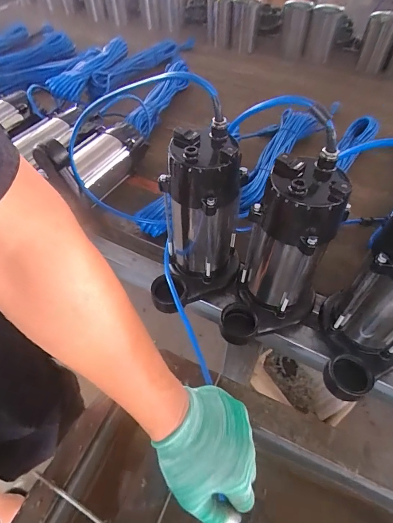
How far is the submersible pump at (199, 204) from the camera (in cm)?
45.5
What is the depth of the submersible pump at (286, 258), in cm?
41.8
